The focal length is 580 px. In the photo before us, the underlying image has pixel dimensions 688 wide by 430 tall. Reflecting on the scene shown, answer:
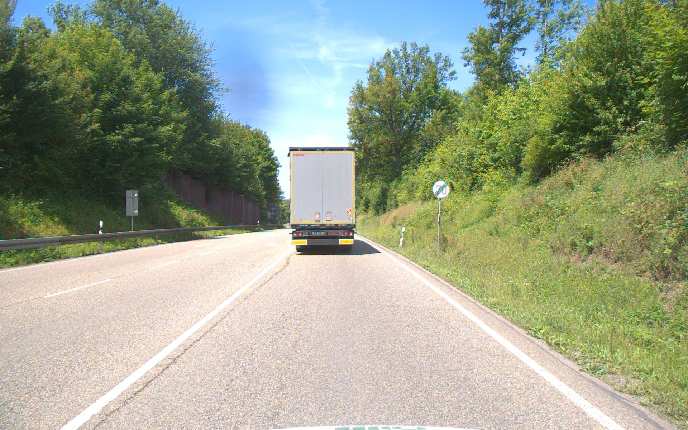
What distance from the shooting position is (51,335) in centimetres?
770

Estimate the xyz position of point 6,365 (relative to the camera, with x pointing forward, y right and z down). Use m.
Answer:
(6.05, -3.58, 1.54)

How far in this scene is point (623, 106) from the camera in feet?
49.7

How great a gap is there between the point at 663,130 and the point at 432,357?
28.7 ft

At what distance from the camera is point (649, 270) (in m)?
9.23

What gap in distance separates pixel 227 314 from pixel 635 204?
7.38 meters

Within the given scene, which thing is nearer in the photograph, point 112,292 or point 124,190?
point 112,292

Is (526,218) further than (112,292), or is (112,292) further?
(526,218)

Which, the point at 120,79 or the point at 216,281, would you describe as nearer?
the point at 216,281

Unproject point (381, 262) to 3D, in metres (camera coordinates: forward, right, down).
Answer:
(18.84, 1.05, 1.59)

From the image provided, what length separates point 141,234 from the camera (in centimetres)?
3122

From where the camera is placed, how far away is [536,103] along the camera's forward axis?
22368mm

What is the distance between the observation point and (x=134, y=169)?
117ft

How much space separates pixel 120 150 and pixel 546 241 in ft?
88.4

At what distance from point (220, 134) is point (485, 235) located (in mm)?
49157

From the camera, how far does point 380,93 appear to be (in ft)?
203

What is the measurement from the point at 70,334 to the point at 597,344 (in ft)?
21.5

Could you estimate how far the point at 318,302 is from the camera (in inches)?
400

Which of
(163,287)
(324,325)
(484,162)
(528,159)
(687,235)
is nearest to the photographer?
(324,325)

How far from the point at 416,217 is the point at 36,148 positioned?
804 inches

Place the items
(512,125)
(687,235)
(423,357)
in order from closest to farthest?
(423,357), (687,235), (512,125)

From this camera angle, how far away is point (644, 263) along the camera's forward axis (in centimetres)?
926

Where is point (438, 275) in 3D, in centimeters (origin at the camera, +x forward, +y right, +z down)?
(1463, 223, 154)
